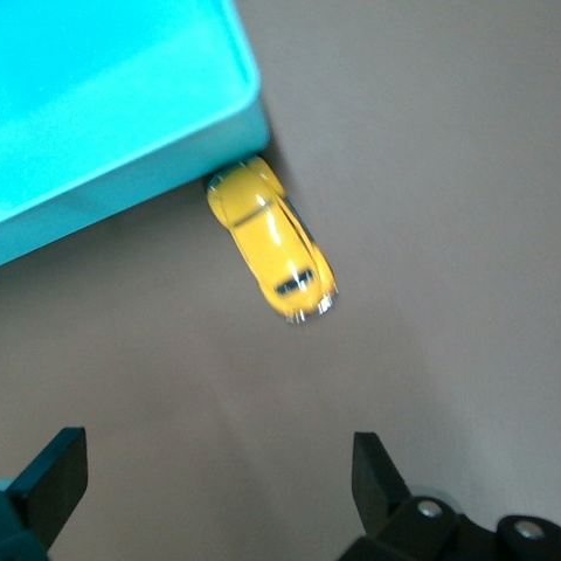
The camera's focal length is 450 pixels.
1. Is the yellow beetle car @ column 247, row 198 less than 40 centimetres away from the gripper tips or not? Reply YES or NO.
YES
